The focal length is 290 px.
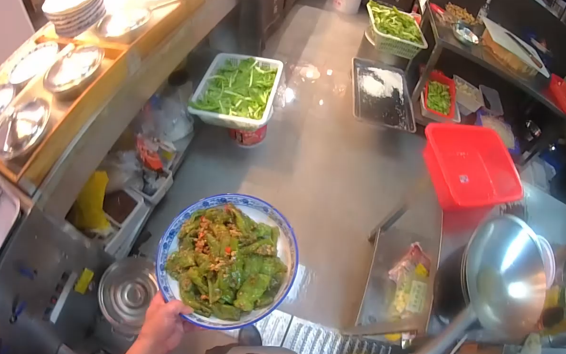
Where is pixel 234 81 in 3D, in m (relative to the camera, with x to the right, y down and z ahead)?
(-0.259, -0.527, 1.543)

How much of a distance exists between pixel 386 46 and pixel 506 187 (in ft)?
4.222

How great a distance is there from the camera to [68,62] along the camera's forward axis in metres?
0.731

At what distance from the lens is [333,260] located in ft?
4.859

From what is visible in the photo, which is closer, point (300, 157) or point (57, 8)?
point (57, 8)

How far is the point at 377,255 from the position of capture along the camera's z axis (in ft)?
4.280

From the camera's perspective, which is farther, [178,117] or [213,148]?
[213,148]

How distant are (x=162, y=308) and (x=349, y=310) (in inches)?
45.84

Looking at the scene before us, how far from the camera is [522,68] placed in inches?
45.02

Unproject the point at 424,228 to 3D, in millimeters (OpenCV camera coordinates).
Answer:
(740, 267, 1389)

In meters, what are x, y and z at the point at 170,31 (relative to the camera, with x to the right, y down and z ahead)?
(-0.425, -0.569, 0.982)

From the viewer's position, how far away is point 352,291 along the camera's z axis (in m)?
1.403

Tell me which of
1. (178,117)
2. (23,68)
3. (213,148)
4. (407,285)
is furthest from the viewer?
(213,148)

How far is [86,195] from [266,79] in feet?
3.635

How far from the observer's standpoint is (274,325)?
127.0cm

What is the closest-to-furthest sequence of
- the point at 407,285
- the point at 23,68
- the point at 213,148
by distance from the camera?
1. the point at 23,68
2. the point at 407,285
3. the point at 213,148

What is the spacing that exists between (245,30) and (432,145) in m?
1.410

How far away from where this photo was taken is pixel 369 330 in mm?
1160

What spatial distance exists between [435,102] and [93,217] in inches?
81.61

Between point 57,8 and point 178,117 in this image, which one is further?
point 178,117

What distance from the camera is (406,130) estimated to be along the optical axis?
1.660 meters

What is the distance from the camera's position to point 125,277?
1.053 meters

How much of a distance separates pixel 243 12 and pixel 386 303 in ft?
5.558
